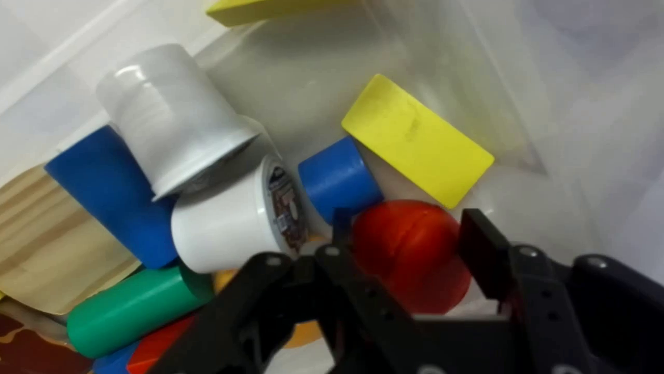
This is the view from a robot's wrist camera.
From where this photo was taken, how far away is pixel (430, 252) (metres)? 0.16 m
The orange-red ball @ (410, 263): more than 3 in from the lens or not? Yes
